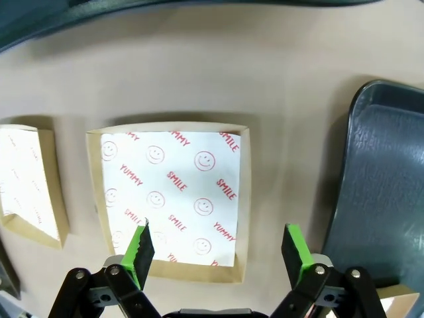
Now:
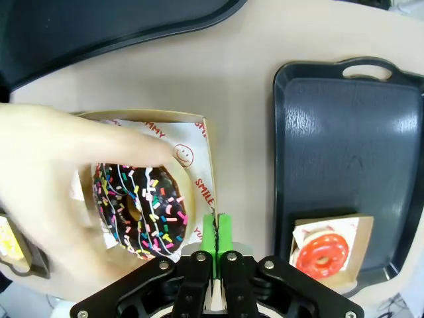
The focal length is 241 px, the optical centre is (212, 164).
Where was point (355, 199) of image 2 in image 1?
[402, 268]
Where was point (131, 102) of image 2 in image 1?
[113, 109]
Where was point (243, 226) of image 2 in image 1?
[260, 296]
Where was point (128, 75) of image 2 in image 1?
[112, 65]
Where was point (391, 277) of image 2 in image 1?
out of view
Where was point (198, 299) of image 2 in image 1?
on the gripper
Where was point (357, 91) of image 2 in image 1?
out of view
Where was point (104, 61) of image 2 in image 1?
[81, 42]
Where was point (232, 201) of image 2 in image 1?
[251, 267]
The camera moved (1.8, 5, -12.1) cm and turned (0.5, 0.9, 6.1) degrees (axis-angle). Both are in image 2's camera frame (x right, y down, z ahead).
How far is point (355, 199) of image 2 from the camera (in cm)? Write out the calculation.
Same point in image 1: (402, 268)
Lens distortion: too large to triangulate
Depth by eye ~ 33.2 cm
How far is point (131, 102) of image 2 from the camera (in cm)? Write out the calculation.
Same point in image 1: (113, 109)
Lens distortion: too large to triangulate
Depth by eye ~ 32.0 cm
